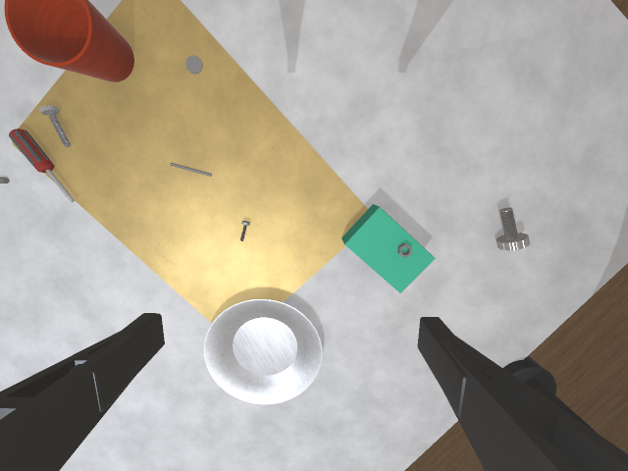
the nut at (407, 252) depth estimate (cm): 36.4
camera range to the spot at (66, 273) (cm): 41.7
nearest to cam (the spot at (315, 362)|the coin at (193, 64)): coin at (193, 64)
distance between the bolt at (244, 229) and the coin at (193, 64) (cm): 22.7
the box at (383, 246) vs the plate at (262, 352) closest: box
the spot at (202, 437) depth beyond the cup at (67, 36) (cm): 15.5
camera range to the spot at (560, 151) (cm): 38.6
